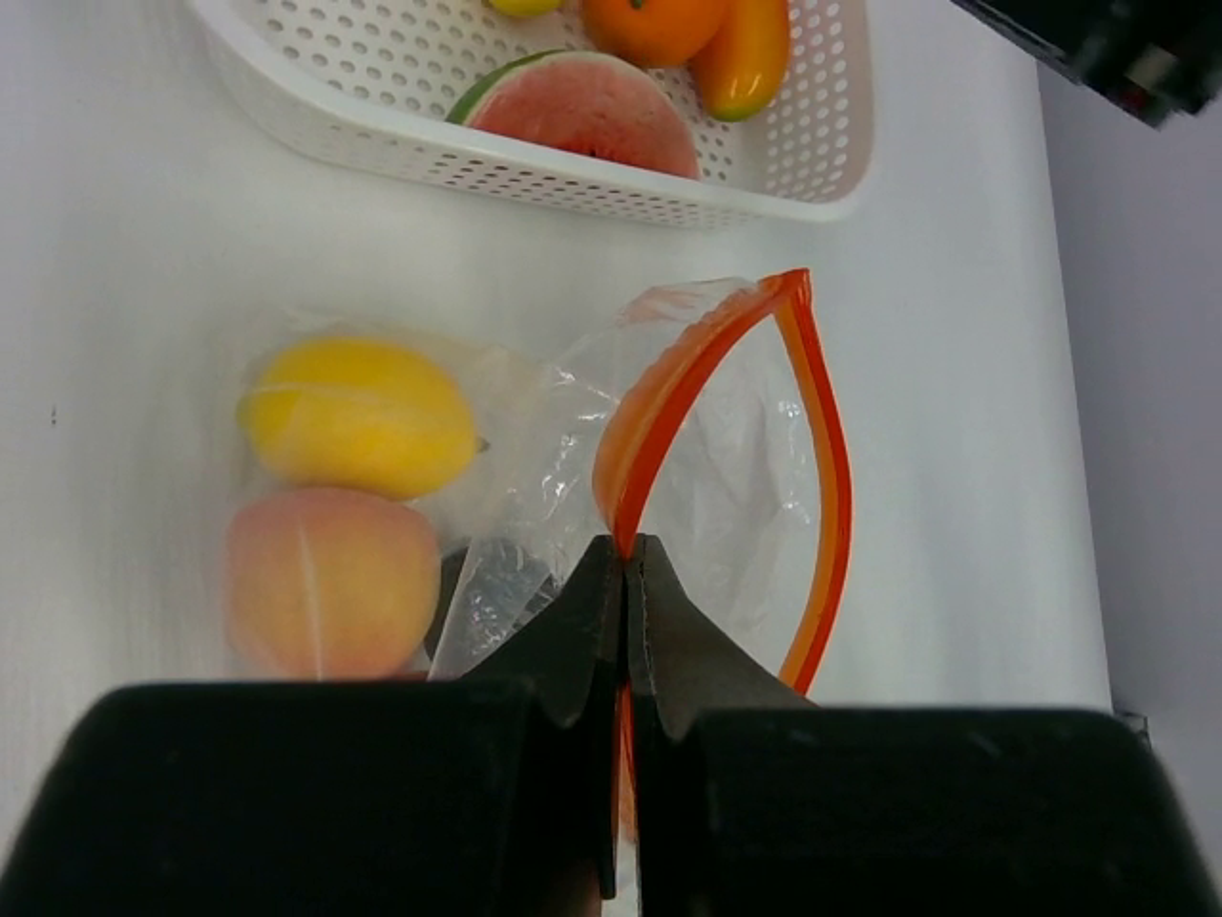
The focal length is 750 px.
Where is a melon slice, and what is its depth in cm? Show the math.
Pixel: (587, 104)
Edges: (482, 78), (687, 126)
Apparent size = sqrt((687 - 482)^2 + (126 - 78)^2) = 211 px
True size: about 10.9 cm
Distance = focal length * true size / apparent size = 750 * 10.9 / 211 = 38.7 cm
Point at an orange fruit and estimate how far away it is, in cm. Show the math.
Pixel: (652, 33)
Edges: (587, 33), (715, 33)
Apparent size = 715 - 587 = 128 px
True size: about 6.9 cm
Distance = focal length * true size / apparent size = 750 * 6.9 / 128 = 40.4 cm
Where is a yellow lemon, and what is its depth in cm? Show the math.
Pixel: (346, 411)
Edges: (244, 396), (476, 434)
Apparent size = sqrt((476 - 244)^2 + (434 - 396)^2) = 235 px
True size: about 8.6 cm
Distance = focal length * true size / apparent size = 750 * 8.6 / 235 = 27.4 cm
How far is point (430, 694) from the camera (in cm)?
3.5
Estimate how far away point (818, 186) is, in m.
0.422
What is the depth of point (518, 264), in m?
0.376
